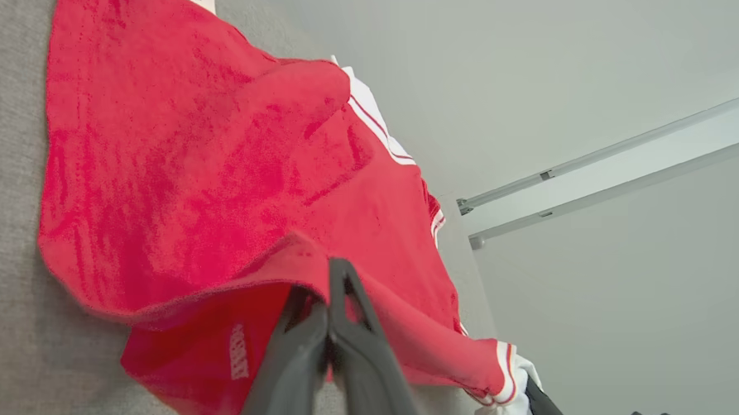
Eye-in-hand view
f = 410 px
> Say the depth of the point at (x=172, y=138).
That's 18.9 centimetres.
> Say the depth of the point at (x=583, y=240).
That's 119.5 centimetres.
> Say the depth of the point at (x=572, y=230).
That's 121.5 centimetres.
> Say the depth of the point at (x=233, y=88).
That's 22.7 centimetres.
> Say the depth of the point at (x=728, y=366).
That's 97.6 centimetres.
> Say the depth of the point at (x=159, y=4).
That's 20.7 centimetres.
